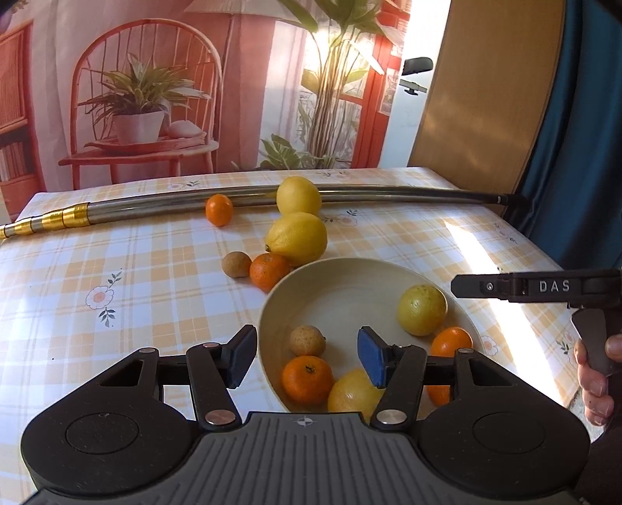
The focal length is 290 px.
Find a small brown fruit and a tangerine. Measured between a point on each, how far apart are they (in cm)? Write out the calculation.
Small brown fruit: at (307, 341), depth ~ 20.4 cm
Tangerine: at (269, 271), depth ~ 25.8 cm
Gap across the image ~ 5.9 cm
Depth gap = 25.8 - 20.4 = 5.4 cm
Straight-line distance = sqrt(gap across the image**2 + depth gap**2) = sqrt(5.9**2 + 5.4**2) = 8.0 cm
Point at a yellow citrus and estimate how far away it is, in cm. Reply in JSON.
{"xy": [422, 310], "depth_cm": 23.1}
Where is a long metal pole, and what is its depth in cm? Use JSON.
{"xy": [156, 202], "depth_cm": 33.0}
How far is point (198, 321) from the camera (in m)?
0.233
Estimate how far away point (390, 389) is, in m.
0.072
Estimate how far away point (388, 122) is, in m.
0.798
